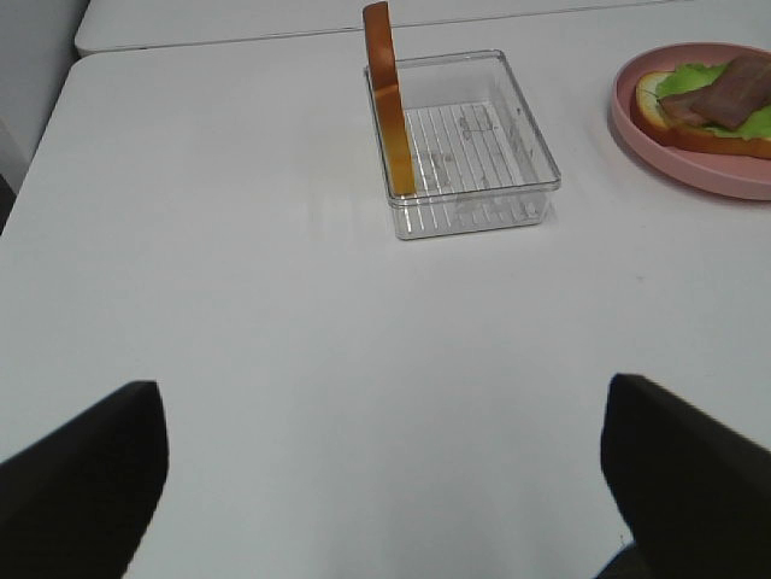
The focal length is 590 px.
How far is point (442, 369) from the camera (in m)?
0.406
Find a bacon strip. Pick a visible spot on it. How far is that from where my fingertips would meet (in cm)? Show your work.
Where the fingertips would meet: pixel (382, 419), depth ≈ 12.1 cm
Bacon strip: pixel (740, 91), depth ≈ 51.1 cm
Forward = object depth - fingertip depth = 51.1 - 12.1 = 39.0 cm
Right of the fingertips ≈ 30.4 cm
Down from the fingertips ≈ -17.8 cm
Total distance = sqrt(forward^2 + right^2 + down^2) = sqrt(39.0^2 + 30.4^2 + (-17.8)^2) = 52.6 cm
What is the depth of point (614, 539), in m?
0.333
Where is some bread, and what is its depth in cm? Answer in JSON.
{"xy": [670, 133], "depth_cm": 52.8}
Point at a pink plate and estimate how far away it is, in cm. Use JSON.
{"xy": [731, 175], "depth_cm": 48.1}
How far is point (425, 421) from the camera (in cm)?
38.2
